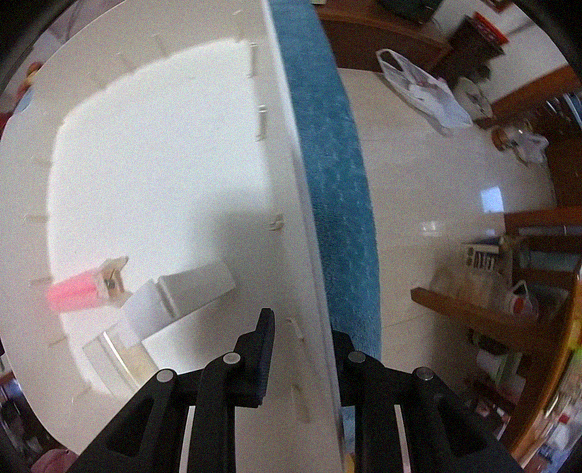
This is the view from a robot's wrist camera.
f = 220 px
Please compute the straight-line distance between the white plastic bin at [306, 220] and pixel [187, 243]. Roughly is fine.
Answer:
About 10 cm apart.
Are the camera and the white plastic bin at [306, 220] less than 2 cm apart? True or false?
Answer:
False
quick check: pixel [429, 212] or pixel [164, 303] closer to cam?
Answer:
Pixel [164, 303] is nearer the lens.
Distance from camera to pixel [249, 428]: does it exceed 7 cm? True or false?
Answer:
True
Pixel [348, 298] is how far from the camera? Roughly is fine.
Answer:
About 13 cm from the camera.
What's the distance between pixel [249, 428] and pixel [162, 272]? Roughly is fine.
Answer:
Roughly 14 cm in a straight line.
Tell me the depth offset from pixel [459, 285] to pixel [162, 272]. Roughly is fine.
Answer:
My estimate is -59 cm.
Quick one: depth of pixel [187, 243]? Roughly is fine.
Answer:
It's 13 cm away.
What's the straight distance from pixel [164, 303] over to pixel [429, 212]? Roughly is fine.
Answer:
Roughly 101 cm in a straight line.
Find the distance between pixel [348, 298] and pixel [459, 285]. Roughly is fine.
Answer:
87 cm or so.
